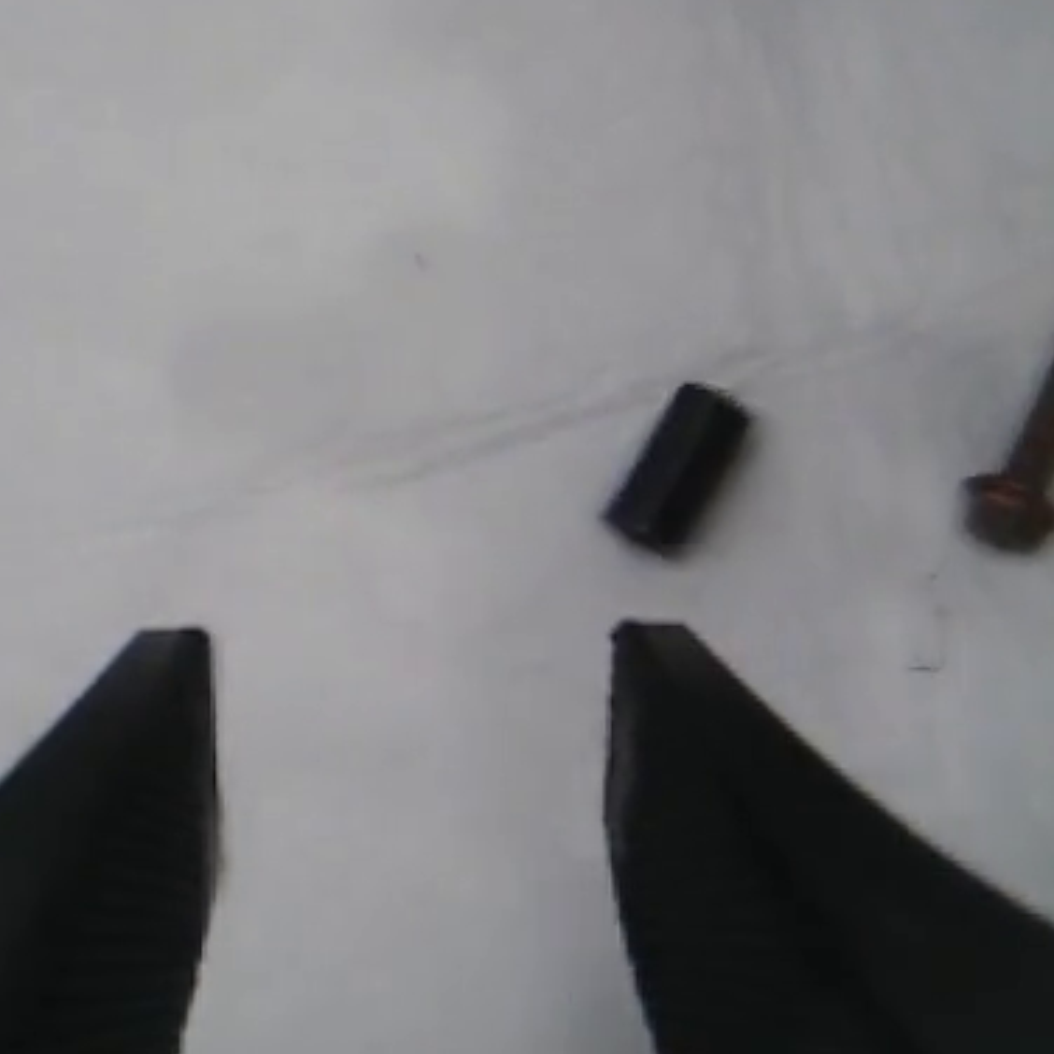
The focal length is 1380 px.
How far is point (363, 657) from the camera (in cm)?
30.1
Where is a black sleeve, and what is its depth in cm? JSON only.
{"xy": [674, 466], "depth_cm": 28.8}
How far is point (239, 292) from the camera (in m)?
0.33
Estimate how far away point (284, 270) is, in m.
0.33
